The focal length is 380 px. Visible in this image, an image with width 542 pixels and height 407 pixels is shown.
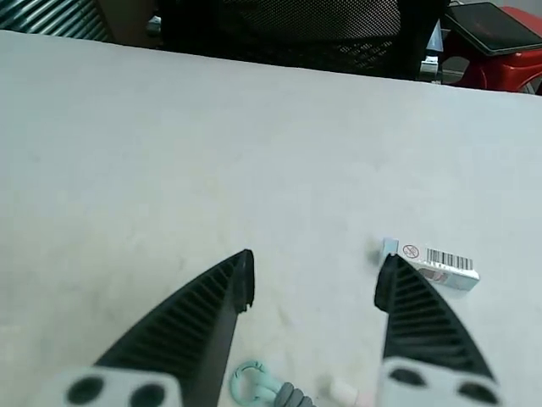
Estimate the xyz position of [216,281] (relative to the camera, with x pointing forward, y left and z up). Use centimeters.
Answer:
(11.4, 1.9, -2.3)

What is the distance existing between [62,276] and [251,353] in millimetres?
137

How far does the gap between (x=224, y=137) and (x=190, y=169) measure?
0.050 metres

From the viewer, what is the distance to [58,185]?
12.26 inches

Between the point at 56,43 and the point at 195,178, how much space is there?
10.98 inches

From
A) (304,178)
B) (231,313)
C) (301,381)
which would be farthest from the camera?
(304,178)

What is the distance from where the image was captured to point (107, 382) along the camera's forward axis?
2.94 inches

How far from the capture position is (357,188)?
334mm

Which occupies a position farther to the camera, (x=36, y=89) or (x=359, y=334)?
(x=36, y=89)

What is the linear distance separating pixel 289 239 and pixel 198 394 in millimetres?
213

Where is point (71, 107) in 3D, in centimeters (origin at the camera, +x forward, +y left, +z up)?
(37.5, 20.3, 9.4)

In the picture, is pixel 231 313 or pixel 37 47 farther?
pixel 37 47

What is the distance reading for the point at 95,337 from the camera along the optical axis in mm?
232

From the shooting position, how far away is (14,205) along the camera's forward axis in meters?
0.295

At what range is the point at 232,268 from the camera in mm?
121

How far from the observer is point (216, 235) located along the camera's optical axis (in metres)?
0.288

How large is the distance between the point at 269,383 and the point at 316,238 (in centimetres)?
11.0

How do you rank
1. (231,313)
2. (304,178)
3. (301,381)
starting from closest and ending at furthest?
(231,313)
(301,381)
(304,178)

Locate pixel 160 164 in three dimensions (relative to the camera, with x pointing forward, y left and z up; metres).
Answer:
(0.334, 0.104, 0.035)

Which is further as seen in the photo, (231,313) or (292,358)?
(292,358)

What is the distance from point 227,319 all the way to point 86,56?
0.430m

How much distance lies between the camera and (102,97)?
0.388 meters

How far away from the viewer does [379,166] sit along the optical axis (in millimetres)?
356
